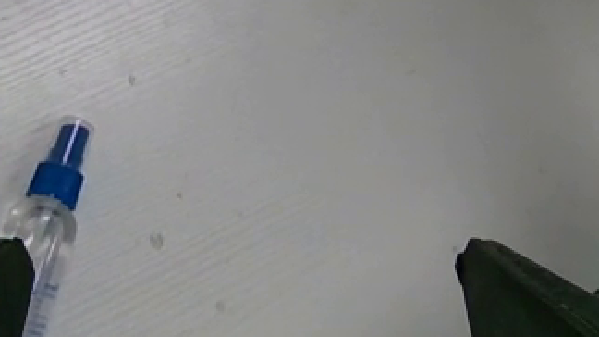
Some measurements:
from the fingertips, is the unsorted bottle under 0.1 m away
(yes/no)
No
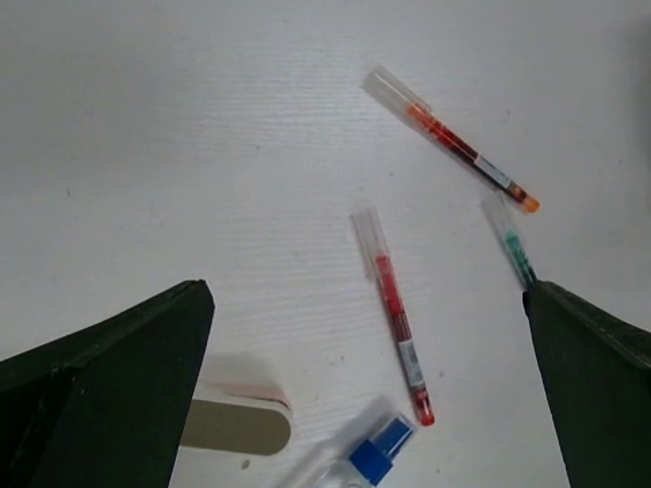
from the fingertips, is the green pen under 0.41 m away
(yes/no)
Yes
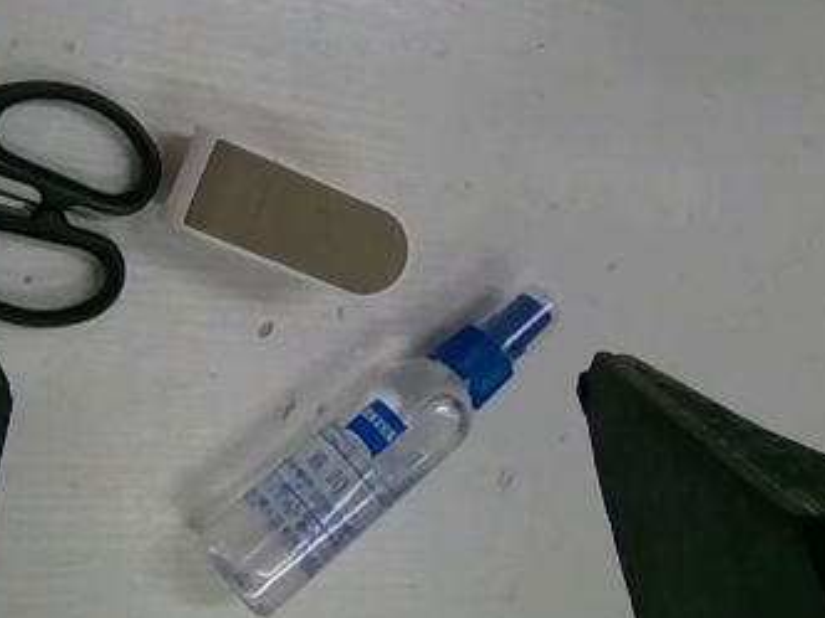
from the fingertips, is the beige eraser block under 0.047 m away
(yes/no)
No
